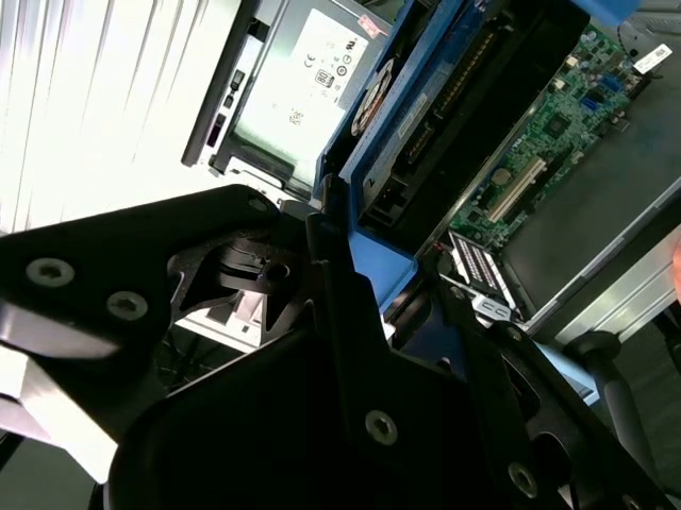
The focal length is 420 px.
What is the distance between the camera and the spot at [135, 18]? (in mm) It's 416 mm away.
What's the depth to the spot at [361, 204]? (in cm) It's 14.4 cm away.
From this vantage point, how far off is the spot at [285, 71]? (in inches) I'd say 11.5 in.
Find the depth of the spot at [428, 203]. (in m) The spot at [428, 203] sits about 0.134 m away.
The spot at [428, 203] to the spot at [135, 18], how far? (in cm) Somewhere around 42.5 cm.
